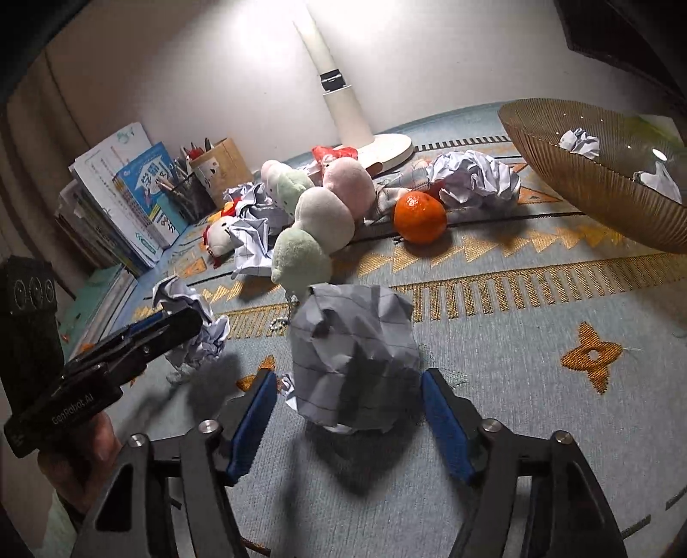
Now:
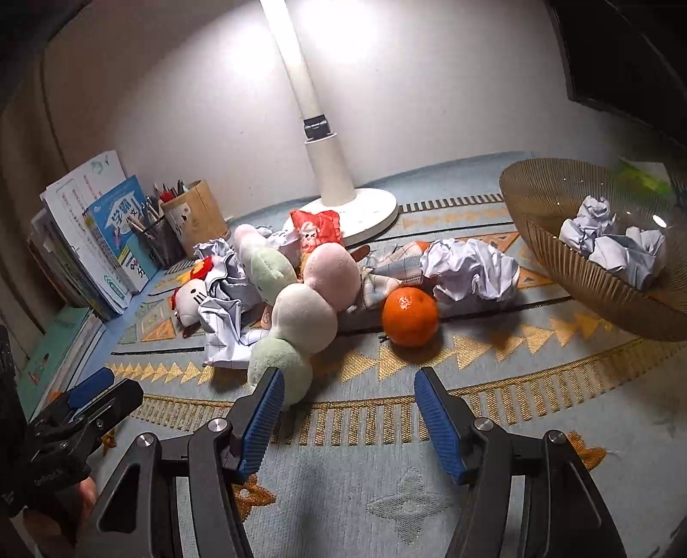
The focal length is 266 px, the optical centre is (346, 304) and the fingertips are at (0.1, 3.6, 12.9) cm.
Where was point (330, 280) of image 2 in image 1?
[346, 185]
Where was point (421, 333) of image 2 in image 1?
[428, 227]
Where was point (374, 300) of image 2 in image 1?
[387, 205]
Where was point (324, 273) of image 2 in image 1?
[341, 179]
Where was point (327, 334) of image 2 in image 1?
[345, 230]
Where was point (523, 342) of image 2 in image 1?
[529, 243]
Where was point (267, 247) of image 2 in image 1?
[291, 170]
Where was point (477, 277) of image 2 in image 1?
[475, 176]
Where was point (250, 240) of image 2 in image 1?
[275, 168]
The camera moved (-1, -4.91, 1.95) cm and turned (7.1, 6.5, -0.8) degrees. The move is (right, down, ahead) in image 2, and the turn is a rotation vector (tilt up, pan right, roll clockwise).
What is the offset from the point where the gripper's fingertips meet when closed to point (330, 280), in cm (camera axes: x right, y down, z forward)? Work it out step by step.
In image 1: (346, 185)
Lens distortion: too large to triangulate
Depth by eye ~ 17.0 cm
Right of the camera = (x - centre x) * depth / focal length = (330 - 346) * 17.0 / 266 = -1.0 cm
Down from the camera = (y - centre y) * depth / focal length = (280 - 304) * 17.0 / 266 = -1.5 cm
Offset = (right, down, depth) - fingertips = (-1.0, -1.5, 17.0) - (0.1, 3.6, 12.9) = (-1.1, -5.1, 4.1) cm
Would closing now pinch that exact spot? no
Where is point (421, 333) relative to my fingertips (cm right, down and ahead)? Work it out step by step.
In image 1: (428, 227)
Lens distortion: too large to triangulate
Depth by eye ~ 16.2 cm
Right of the camera = (x - centre x) * depth / focal length = (421 - 346) * 16.2 / 266 = 4.6 cm
Down from the camera = (y - centre y) * depth / focal length = (333 - 304) * 16.2 / 266 = 1.8 cm
Offset = (right, down, depth) - fingertips = (4.6, 1.8, 16.2) - (0.1, 3.6, 12.9) = (4.5, -1.8, 3.3) cm
Would closing now pinch that exact spot? no
